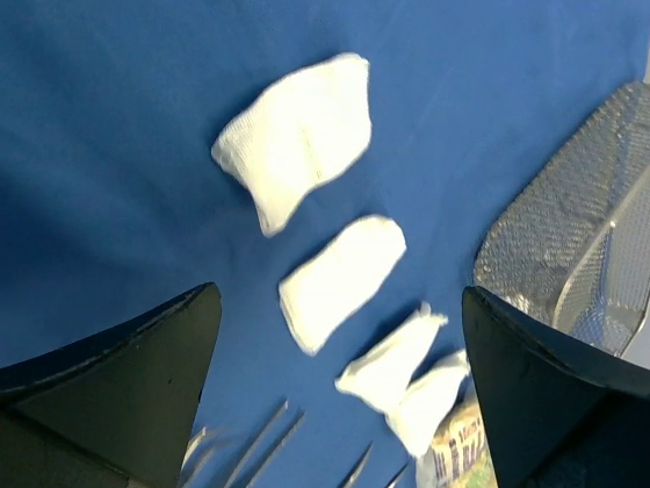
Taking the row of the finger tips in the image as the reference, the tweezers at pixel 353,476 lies below it.
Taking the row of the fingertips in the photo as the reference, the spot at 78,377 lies below it.
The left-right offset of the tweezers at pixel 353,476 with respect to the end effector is 0.2 cm right.
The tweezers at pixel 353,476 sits 32.0 cm from the camera.
